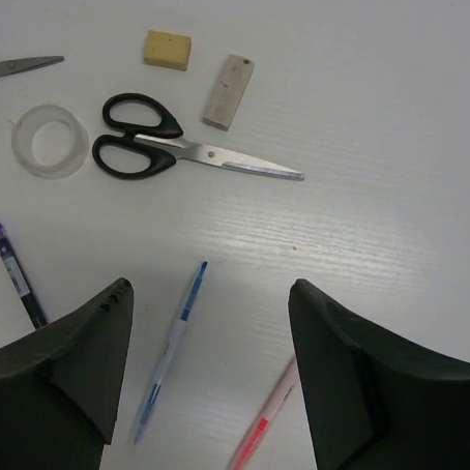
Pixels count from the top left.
For someone standing behind the camera and looking the same way, is the tape roll to their left or right?
Left.
From the camera's angle, does the beige eraser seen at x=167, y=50 head right if it's pushed at the tape roll?
No.
